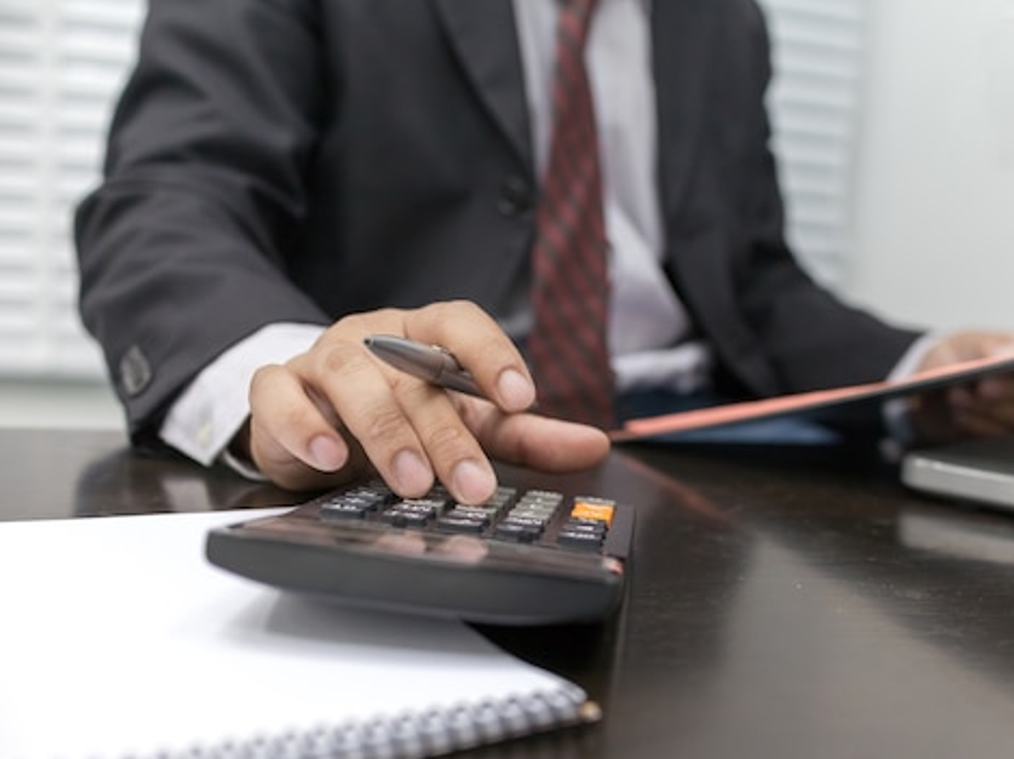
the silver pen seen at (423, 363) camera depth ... 26.1in
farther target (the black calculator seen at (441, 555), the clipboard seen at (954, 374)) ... the clipboard
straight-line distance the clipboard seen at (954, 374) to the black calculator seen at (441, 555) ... 13.6in
